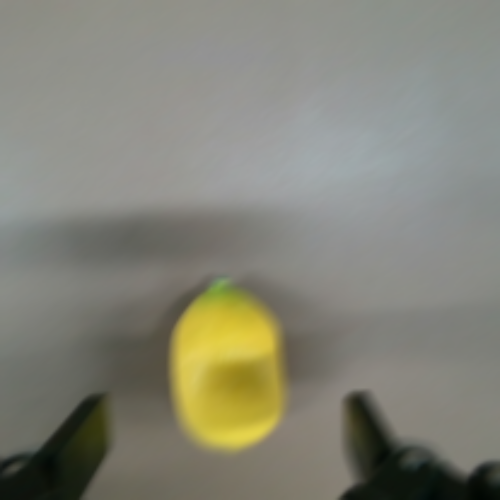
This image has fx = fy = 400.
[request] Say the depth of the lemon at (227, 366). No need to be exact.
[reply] 8 inches
